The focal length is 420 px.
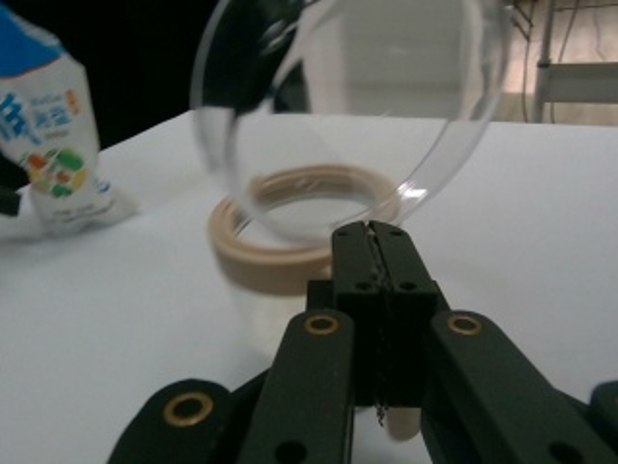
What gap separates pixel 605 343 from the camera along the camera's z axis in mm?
201

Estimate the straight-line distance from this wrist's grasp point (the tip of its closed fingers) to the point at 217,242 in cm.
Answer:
7.2

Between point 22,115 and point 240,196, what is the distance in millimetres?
245

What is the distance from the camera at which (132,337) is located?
265 mm

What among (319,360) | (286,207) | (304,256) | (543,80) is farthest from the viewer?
(543,80)

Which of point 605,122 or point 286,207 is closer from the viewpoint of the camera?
point 286,207

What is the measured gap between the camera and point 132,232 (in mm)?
375

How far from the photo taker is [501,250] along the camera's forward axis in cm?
27.4

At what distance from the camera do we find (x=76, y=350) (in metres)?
0.264

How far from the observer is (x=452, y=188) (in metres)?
0.351

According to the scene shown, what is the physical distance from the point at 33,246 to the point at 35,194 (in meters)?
0.050

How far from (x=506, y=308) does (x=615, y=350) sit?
0.054 m

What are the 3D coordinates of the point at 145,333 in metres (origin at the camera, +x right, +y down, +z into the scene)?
(-0.101, 0.063, 0.266)

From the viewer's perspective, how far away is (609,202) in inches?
11.70

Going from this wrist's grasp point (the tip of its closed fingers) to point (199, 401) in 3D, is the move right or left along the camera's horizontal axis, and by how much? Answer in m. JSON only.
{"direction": "left", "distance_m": 0.030}

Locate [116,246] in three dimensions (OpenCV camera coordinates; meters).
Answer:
(-0.161, 0.012, 0.361)

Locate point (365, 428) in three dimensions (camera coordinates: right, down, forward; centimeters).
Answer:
(2.6, 8.8, 18.6)

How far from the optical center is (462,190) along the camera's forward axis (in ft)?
1.128

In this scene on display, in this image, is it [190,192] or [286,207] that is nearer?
[286,207]

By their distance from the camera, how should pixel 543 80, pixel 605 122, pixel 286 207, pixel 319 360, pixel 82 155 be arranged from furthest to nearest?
pixel 605 122 → pixel 543 80 → pixel 82 155 → pixel 286 207 → pixel 319 360

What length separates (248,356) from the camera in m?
0.235

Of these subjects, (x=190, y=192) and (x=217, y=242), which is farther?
(x=190, y=192)

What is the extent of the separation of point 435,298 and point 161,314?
0.776ft

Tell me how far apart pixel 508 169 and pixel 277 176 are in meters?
0.249

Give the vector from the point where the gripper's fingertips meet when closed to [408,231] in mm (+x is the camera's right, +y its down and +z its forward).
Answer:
(60, -7, 199)

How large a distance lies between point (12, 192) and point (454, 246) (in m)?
0.390

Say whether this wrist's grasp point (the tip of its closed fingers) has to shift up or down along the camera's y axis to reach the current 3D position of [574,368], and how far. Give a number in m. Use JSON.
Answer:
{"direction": "down", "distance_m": 0.059}
